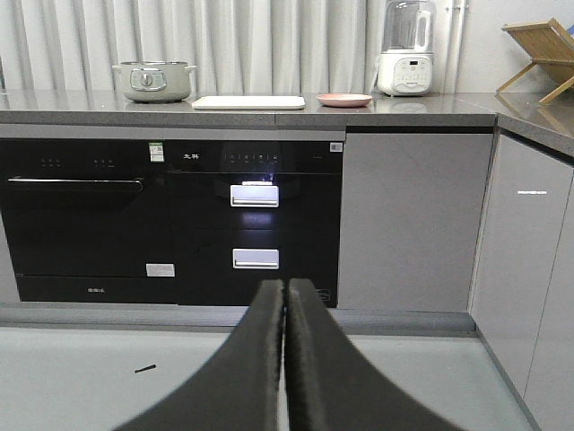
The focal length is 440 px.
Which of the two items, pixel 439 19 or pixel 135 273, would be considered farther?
pixel 439 19

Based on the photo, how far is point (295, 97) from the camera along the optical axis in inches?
66.64

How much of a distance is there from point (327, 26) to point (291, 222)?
0.89 metres

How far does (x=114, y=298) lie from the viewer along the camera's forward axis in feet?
5.43

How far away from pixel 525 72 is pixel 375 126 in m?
0.89

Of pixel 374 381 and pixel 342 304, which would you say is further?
pixel 342 304

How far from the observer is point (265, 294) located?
106mm

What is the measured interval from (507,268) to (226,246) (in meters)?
0.89

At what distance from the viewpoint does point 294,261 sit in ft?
5.16

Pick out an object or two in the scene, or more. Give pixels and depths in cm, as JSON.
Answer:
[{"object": "wooden rack", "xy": [538, 54], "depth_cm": 172.7}]

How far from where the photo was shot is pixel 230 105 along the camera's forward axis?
4.853 feet

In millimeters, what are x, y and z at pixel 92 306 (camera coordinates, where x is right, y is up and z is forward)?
(-722, -396, 1679)

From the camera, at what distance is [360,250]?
1543 mm

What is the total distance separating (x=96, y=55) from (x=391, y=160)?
4.589 feet

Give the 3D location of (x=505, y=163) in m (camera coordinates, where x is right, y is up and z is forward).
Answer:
(0.645, 0.109, 1.309)

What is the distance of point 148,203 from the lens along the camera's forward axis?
151.4cm

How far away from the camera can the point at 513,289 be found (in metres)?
1.26
